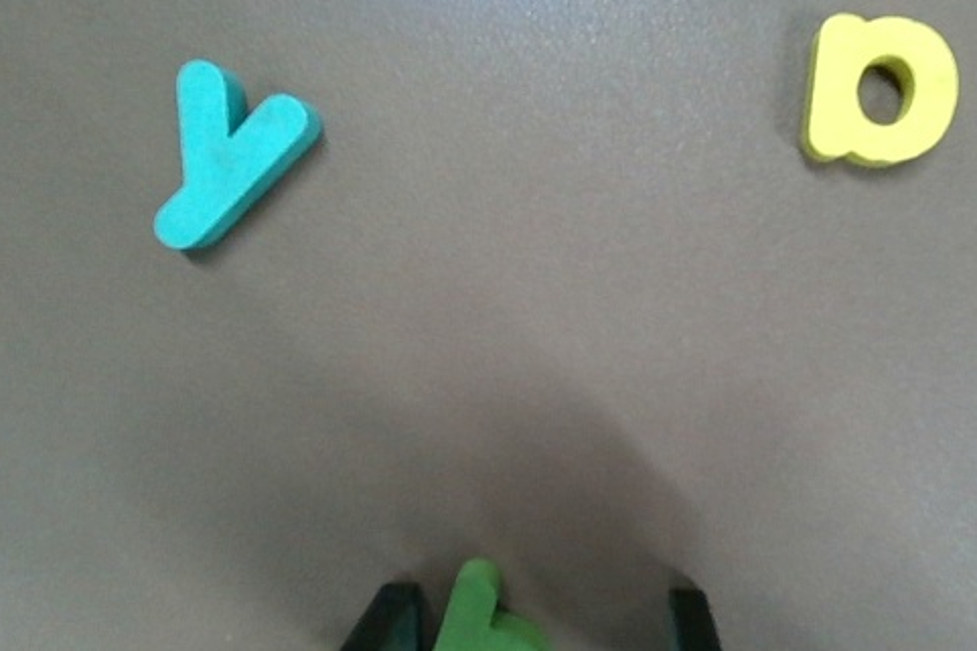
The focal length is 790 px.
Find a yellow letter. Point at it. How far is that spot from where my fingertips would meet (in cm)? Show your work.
Where the fingertips would meet: pixel (547, 631), depth ≈ 16.4 cm
Yellow letter: pixel (852, 47), depth ≈ 13.6 cm
Forward = object depth - fingertip depth = 13.6 - 16.4 = -2.8 cm
Right of the fingertips ≈ 5.5 cm
Down from the fingertips ≈ -11.2 cm
Straight-line distance = sqrt(forward^2 + right^2 + down^2) = sqrt((-2.8)^2 + 5.5^2 + (-11.2)^2) = 12.8 cm
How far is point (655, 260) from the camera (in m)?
0.147
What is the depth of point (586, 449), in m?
0.150
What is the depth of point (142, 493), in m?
0.151
